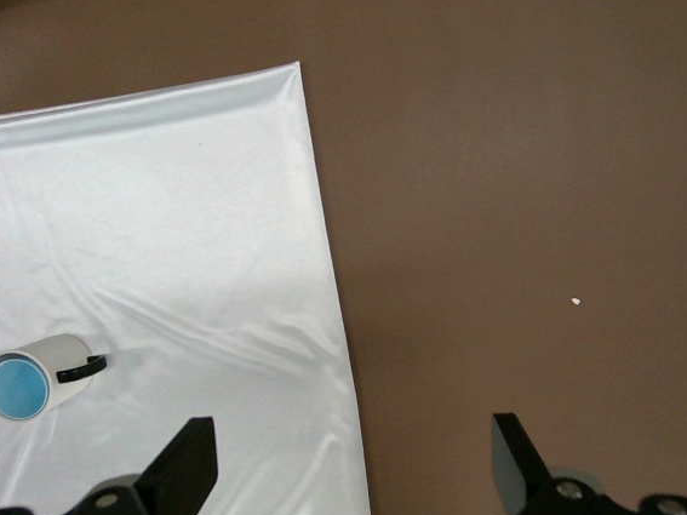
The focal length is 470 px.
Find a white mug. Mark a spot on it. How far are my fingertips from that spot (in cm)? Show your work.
Where the fingertips would meet: pixel (354, 422), depth ≈ 16.4 cm
White mug: pixel (41, 373), depth ≈ 56.2 cm
Forward = object depth - fingertip depth = 56.2 - 16.4 = 39.8 cm
Right of the fingertips ≈ -40.6 cm
Down from the fingertips ≈ 8.8 cm
Distance = sqrt(forward^2 + right^2 + down^2) = sqrt(39.8^2 + (-40.6)^2 + 8.8^2) = 57.5 cm
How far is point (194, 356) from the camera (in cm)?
64.3
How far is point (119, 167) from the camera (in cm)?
62.3
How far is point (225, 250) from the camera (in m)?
0.62
